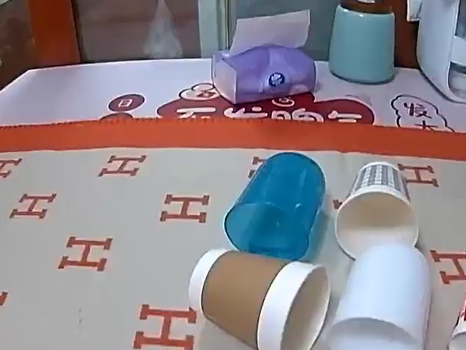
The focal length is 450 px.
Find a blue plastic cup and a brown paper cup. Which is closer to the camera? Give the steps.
Blue plastic cup: pixel (272, 216), depth ≈ 35.8 cm
Brown paper cup: pixel (268, 302), depth ≈ 27.7 cm
Comparison: 27.7 < 35.8
Answer: brown paper cup
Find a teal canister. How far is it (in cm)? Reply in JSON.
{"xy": [362, 27], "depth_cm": 62.8}
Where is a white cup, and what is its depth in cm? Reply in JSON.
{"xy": [378, 325], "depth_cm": 27.4}
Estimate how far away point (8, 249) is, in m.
0.41
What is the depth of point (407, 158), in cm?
51.4
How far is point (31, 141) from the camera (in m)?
0.57
